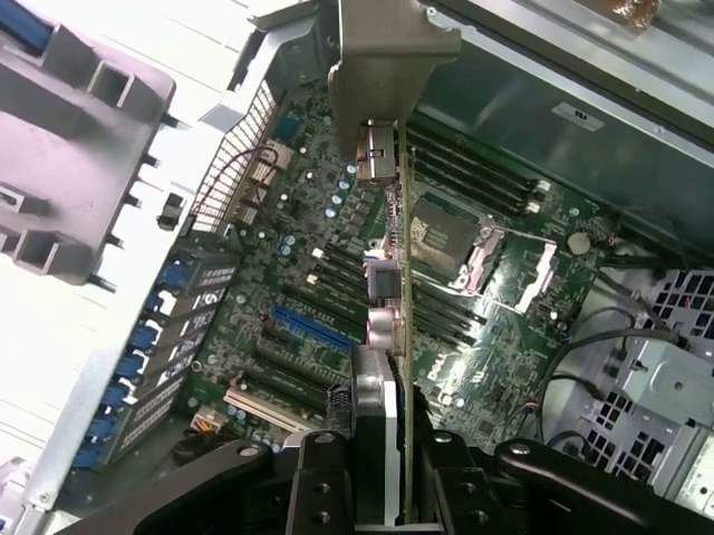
distance from the motherboard @ column 280, row 234 to the surface at column 135, row 204 is roughly 5.5 inches
The picture puts the motherboard @ column 280, row 234 at a depth of 14.9 inches.
The surface at column 302, row 443 and the surface at column 264, row 359 are 11.0 inches apart.
Judging by eye, the surface at column 632, row 181 is 12.2 inches from the camera.
The camera sees the surface at column 184, row 441 at a depth of 13.1 inches.
The z-distance from the camera to the surface at column 320, row 339 is 15.0 inches.
The depth gap between the surface at column 302, row 443 and the farther surface at column 630, row 439 is 9.5 inches.
